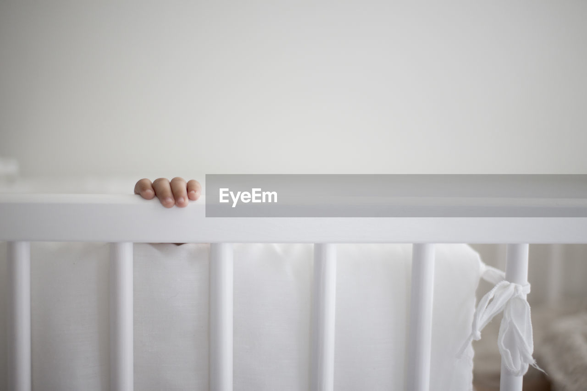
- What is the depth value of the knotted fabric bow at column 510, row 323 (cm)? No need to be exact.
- Maybe 36 cm.
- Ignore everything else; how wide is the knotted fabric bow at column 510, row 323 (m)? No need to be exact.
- Maybe 0.06 m.
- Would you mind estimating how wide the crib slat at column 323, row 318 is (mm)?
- It measures about 16 mm.
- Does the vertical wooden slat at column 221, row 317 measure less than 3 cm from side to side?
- yes
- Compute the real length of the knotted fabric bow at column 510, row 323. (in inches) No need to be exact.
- Maybe 3 in.
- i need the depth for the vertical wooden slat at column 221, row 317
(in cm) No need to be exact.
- Somewhere near 34 cm.
